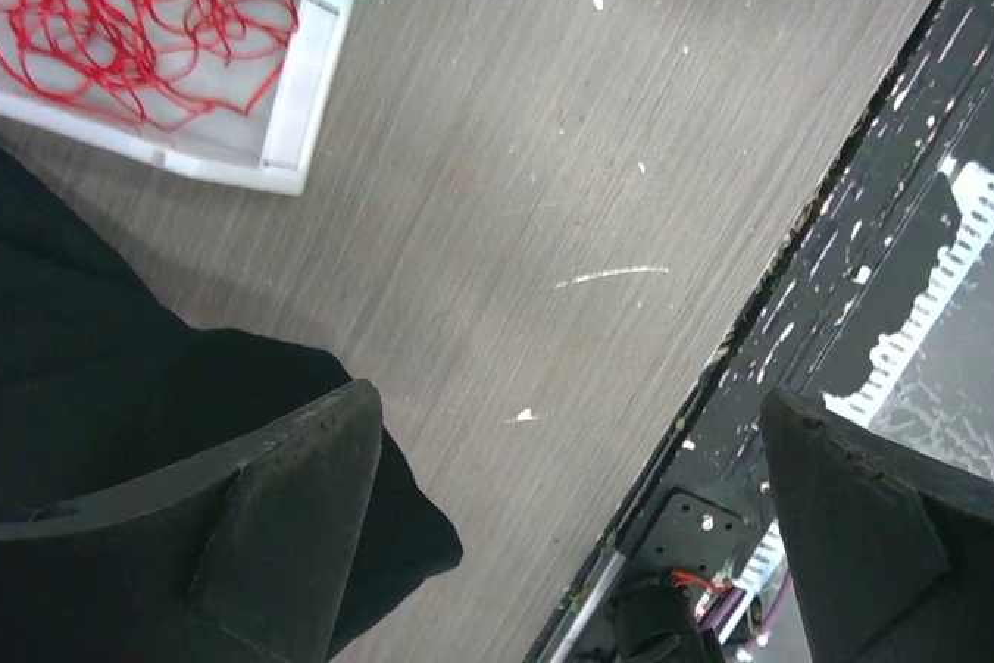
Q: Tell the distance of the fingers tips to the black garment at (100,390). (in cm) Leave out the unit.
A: 23.2
